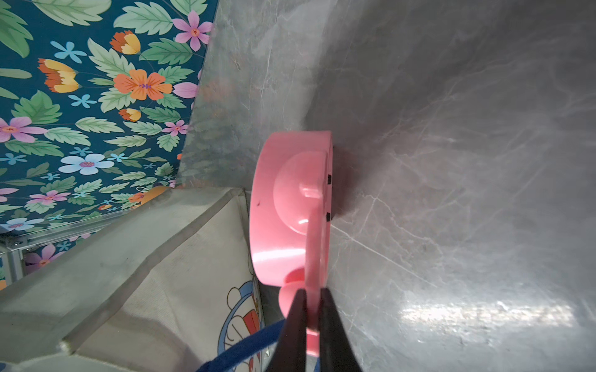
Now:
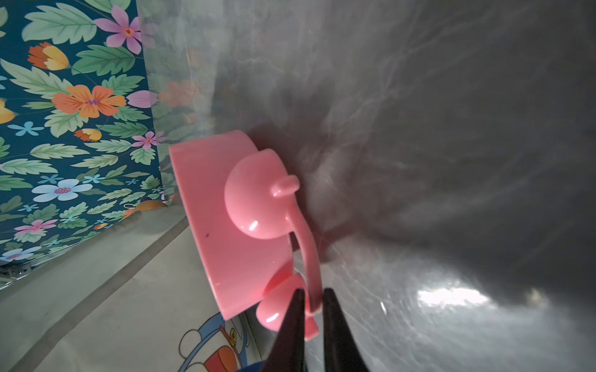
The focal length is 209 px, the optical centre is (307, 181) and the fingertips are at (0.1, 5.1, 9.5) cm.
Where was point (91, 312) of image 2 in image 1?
[167, 252]
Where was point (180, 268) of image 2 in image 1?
[226, 235]
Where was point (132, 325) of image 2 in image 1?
[194, 270]
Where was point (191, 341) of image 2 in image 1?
[234, 297]
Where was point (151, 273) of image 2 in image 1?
[207, 232]
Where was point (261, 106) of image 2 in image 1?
[340, 100]
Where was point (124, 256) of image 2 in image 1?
[181, 218]
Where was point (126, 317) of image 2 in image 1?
[190, 263]
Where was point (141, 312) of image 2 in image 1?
[199, 262]
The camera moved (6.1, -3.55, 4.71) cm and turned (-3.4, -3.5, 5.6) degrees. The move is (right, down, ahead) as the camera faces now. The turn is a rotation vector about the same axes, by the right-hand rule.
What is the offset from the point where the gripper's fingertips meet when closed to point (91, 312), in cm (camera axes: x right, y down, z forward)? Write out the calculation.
In image 1: (167, 252)
Lens distortion: small
Corrected for the turn = (167, 252) rotated by (3.4, 3.5, -5.6) degrees = (194, 248)
Shift in x = 194 - 91 = 103 px
Pixels from centre = 194 - 307 = -113 px
Depth = (focal length * move right - pixels from centre * move ahead) / shift = (209 * 6.1 - (-113) * 4.71) / 103 = (1274.9 - (-532.23)) / 103 = 1807.13 / 103 = 17.5 cm
Right of the camera ~ -18.2 cm
Down from the camera ~ 10.3 cm
From the fingertips = (right, down, depth) - fingertips = (-18.2, 10.3, 17.5) - (0.1, 5.1, 9.5) = (-18.3, 5.2, 8.0) cm
Between the fingers? no
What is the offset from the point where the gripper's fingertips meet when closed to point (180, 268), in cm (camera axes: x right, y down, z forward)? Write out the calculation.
In image 1: (226, 235)
Lens distortion: small
Corrected for the turn = (226, 235) rotated by (3.4, 3.5, -5.6) degrees = (246, 228)
Shift in x = 246 - 180 = 66 px
Pixels from centre = 246 - 307 = -61 px
Depth = (focal length * move right - pixels from centre * move ahead) / shift = (209 * 6.1 - (-61) * 4.71) / 66 = (1274.9 - (-287.31)) / 66 = 1562.21 / 66 = 23.7 cm
Right of the camera ~ -14.5 cm
Down from the camera ~ 9.3 cm
From the fingertips = (right, down, depth) - fingertips = (-14.5, 9.3, 23.7) - (0.1, 5.1, 9.5) = (-14.6, 4.2, 14.2) cm
Between the fingers? no
